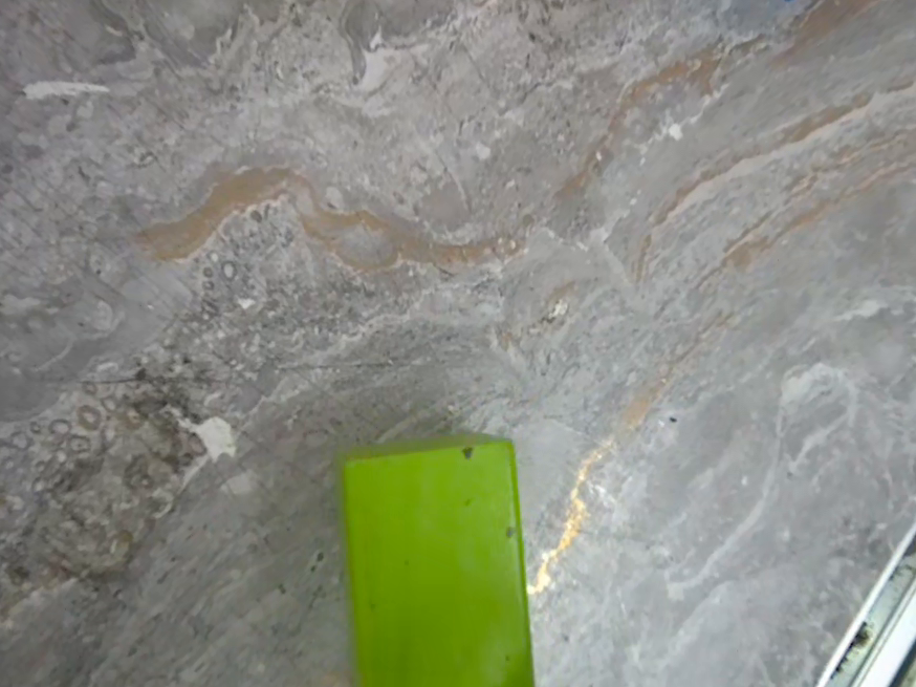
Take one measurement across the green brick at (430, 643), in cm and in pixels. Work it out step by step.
Physical span ≈ 3.0 cm
Opposite edges: (353, 650), (531, 635)
Apparent span = √((531 - 353)² + (650 - 635)²) = 179 px
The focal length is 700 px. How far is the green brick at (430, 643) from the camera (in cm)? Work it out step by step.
Depth = focal length × physical span / apparent span = 700 × 3.0 / 179 = 11.7 cm
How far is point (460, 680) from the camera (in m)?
0.119
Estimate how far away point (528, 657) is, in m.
0.122
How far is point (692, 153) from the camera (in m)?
0.165
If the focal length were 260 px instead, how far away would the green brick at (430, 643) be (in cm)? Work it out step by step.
Depth = focal length × physical span / apparent span = 260 × 3.0 / 179 = 4.4 cm
